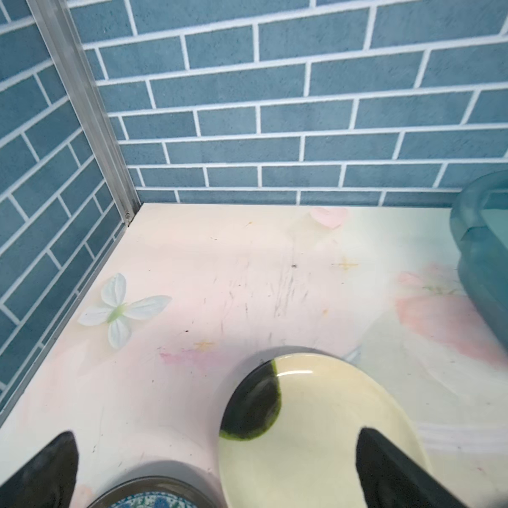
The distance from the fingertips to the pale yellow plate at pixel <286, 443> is 17.5 centimetres.
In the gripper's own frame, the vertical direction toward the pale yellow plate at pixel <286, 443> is down.
